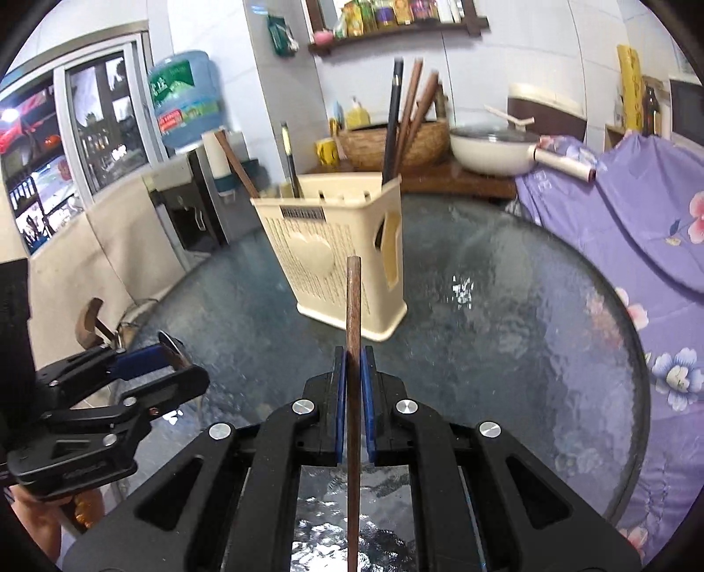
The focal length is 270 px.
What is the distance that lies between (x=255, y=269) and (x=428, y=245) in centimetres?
30.5

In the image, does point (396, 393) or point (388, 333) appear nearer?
point (396, 393)

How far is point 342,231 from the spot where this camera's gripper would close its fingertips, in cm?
11.7

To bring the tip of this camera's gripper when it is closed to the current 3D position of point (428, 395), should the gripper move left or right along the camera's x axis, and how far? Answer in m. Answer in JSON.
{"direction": "right", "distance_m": 0.069}

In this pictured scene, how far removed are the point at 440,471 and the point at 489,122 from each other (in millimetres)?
1200

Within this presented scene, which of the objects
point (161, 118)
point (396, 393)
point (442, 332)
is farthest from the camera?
point (161, 118)

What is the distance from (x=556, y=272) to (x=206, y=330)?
1.712 feet

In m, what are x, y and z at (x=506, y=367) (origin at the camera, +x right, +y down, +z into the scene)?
(0.152, 0.082, 0.226)

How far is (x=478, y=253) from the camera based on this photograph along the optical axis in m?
0.383

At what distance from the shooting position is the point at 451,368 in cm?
24.2

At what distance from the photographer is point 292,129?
94.6 cm

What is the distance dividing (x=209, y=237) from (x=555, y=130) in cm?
130.3

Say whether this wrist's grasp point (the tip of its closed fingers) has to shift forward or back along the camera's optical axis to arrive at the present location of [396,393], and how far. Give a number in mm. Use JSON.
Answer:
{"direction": "back", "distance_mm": 41}

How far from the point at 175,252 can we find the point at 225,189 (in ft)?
1.533

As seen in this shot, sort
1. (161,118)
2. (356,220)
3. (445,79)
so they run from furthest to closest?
(445,79)
(161,118)
(356,220)

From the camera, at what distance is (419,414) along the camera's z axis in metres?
0.075

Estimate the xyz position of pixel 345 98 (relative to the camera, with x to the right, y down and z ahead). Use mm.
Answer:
(-27, -853, 1036)

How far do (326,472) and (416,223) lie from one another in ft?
1.438

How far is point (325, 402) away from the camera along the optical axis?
0.083 metres

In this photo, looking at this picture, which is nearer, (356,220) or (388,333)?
(356,220)

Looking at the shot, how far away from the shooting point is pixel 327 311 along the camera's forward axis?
0.314 meters

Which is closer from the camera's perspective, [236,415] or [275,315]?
[236,415]

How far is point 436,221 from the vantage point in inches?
19.34

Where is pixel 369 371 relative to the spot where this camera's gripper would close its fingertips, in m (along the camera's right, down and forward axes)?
(0.006, -0.003, -0.030)

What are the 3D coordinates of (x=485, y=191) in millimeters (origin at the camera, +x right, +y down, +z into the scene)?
(366, -250, 642)

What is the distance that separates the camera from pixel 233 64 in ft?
2.316

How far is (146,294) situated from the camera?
93.1 centimetres
